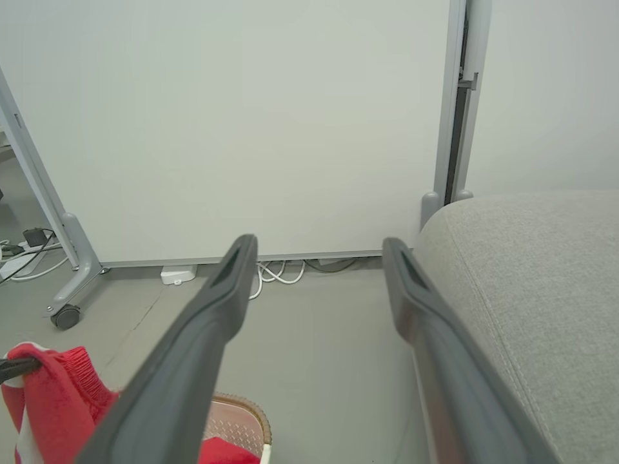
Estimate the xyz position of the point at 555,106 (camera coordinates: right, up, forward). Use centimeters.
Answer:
(51.6, 26.5, 62.0)

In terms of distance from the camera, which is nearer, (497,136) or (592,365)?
(592,365)

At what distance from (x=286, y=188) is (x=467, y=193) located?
43.5cm

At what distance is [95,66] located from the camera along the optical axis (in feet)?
2.17

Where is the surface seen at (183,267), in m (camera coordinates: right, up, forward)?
(-0.375, -0.107, 0.947)

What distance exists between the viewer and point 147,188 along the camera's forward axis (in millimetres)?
801

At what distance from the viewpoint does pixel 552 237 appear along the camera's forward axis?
0.33m

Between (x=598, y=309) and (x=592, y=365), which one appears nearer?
(x=592, y=365)

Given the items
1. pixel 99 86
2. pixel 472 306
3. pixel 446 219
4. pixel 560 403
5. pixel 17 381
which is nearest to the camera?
pixel 560 403

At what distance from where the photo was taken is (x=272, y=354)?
0.68m

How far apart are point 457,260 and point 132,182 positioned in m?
0.77

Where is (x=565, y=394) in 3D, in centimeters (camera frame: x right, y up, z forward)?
(17.5, -11.2, 20.1)

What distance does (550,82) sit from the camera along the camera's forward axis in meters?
0.60

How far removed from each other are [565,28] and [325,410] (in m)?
0.84

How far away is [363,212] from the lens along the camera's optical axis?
0.79 meters

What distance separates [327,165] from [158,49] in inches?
16.50

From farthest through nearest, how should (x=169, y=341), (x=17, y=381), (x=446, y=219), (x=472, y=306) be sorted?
(x=446, y=219) → (x=472, y=306) → (x=17, y=381) → (x=169, y=341)

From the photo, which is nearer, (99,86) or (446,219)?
(446,219)

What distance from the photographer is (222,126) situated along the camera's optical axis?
70.6 cm

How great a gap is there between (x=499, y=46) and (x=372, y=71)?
24.8 cm

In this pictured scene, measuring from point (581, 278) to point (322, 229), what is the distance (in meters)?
0.59

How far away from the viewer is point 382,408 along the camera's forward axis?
1.815ft

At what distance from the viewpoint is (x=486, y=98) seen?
2.062 feet
